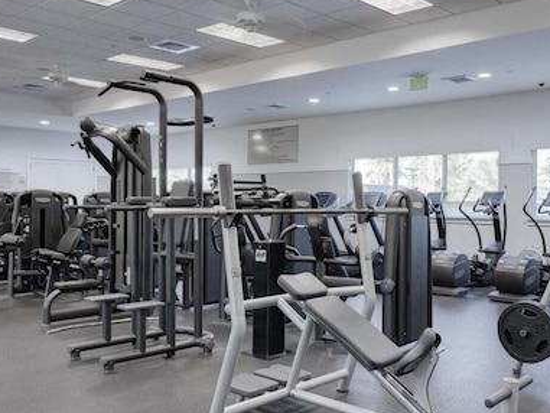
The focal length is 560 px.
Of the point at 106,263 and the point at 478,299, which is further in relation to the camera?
the point at 478,299

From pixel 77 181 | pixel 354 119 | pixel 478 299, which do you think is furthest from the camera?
pixel 77 181

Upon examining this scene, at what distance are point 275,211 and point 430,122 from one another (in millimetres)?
7975

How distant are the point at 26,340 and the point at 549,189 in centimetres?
775

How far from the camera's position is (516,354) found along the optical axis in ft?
12.1

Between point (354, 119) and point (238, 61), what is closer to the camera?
point (238, 61)

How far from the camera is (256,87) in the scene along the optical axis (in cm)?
938

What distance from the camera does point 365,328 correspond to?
275 centimetres

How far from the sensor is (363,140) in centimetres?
1135

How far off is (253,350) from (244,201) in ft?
4.34

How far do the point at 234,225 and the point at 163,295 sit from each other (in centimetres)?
193

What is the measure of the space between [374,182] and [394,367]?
892 centimetres

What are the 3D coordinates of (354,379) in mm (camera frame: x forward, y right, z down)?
(3822, 553, 1198)

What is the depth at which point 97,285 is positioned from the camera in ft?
18.3

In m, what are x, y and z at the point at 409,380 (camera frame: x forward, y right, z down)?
(3.75, 0.92, 1.19)

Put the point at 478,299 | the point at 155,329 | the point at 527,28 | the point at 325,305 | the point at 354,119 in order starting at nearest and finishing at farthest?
1. the point at 325,305
2. the point at 155,329
3. the point at 527,28
4. the point at 478,299
5. the point at 354,119

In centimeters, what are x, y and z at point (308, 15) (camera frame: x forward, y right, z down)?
(694, 42, -229)

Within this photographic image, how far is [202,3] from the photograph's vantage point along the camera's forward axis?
266 inches

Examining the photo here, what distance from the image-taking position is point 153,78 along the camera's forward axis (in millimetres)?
4446

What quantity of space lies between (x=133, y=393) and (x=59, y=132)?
13.4 metres

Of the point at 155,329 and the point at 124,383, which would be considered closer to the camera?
the point at 124,383

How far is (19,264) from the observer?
25.8 ft

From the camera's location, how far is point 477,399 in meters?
3.44
